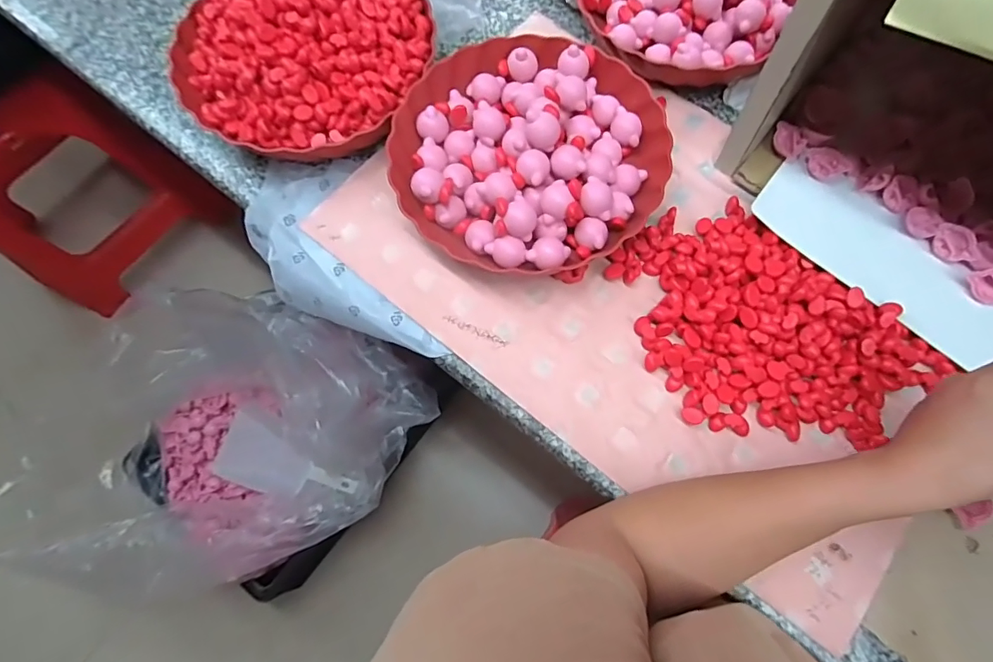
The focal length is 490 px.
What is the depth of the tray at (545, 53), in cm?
44.6
